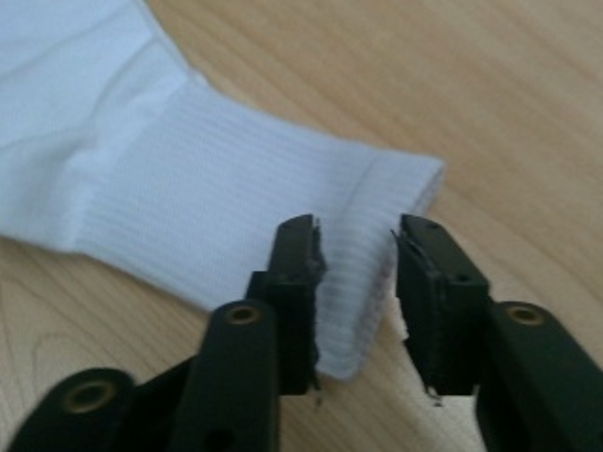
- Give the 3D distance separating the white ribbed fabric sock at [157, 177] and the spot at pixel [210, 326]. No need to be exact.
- 10 cm
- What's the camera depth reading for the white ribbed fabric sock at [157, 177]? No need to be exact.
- 15 cm
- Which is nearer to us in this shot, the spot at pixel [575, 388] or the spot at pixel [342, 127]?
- The spot at pixel [575, 388]
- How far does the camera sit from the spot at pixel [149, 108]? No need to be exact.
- 16 cm
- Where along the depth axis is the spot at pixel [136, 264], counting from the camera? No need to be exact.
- 14 cm
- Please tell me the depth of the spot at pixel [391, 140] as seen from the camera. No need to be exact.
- 16 cm
